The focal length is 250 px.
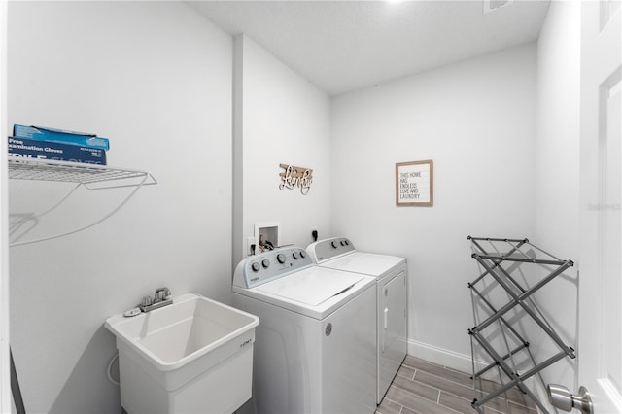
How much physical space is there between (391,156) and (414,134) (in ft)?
0.90

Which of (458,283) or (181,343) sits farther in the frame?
(458,283)

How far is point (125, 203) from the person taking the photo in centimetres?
124

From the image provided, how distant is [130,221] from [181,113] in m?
0.68

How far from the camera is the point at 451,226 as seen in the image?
2084 mm

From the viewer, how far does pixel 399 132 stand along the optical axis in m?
2.31

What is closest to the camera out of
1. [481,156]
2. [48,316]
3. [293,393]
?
[48,316]

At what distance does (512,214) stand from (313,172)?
1672 mm

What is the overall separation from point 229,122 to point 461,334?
8.14ft

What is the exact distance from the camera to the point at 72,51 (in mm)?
1077

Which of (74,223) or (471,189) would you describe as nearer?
(74,223)

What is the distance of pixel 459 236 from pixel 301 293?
1.46m

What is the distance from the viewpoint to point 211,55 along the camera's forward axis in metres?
1.64

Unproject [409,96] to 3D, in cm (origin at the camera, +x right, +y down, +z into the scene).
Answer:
(91, -101, 227)

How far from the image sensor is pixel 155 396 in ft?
3.09

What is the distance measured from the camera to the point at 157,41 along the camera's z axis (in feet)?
4.51

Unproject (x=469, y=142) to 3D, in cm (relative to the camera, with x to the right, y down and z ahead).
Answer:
(130, -53, 202)

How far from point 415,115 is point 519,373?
7.21ft

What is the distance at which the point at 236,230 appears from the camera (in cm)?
176

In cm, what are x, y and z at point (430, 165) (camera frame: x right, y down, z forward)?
(104, -36, 216)

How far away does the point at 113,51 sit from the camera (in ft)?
3.93

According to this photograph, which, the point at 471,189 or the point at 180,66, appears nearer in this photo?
the point at 180,66

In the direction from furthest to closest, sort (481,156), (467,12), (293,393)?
(481,156) > (467,12) > (293,393)
